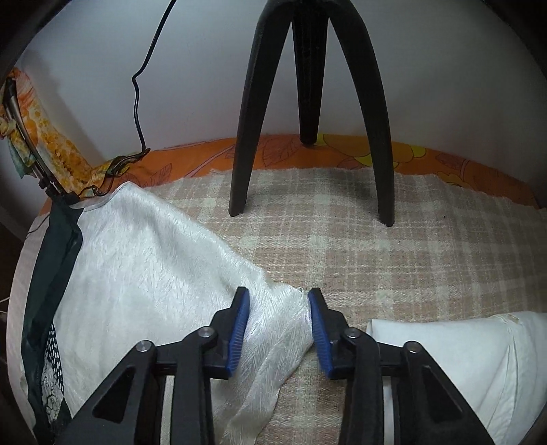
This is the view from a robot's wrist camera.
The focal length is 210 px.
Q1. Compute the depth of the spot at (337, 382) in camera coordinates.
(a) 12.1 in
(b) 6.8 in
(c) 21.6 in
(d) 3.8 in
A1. d

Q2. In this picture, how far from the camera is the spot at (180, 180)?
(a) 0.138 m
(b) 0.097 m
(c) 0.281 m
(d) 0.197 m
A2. d

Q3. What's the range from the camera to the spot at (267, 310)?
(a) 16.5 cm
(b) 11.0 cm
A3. b

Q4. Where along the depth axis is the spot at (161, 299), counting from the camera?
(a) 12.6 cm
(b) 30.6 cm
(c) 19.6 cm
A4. a

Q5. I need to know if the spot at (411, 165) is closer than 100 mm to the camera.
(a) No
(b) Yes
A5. a

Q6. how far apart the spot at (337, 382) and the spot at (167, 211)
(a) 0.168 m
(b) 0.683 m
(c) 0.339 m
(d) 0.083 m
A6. a

